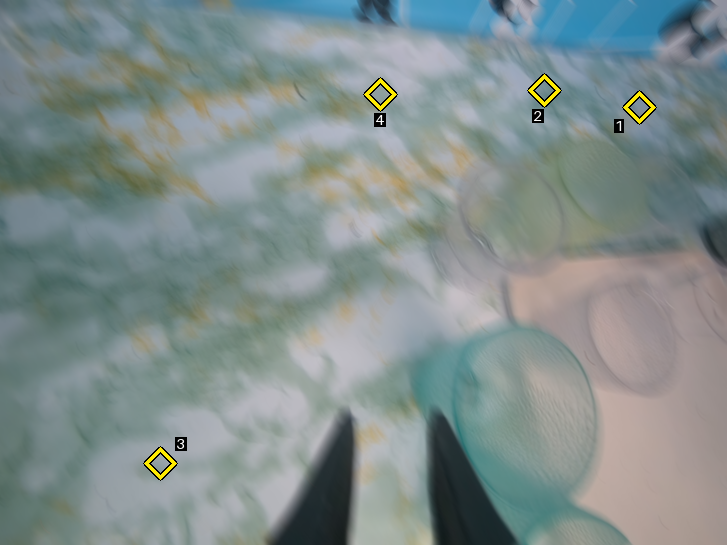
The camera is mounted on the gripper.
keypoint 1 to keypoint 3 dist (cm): 64
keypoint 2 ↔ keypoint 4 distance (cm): 22
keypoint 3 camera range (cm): 23
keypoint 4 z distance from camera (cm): 33
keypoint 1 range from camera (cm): 38
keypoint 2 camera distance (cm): 37
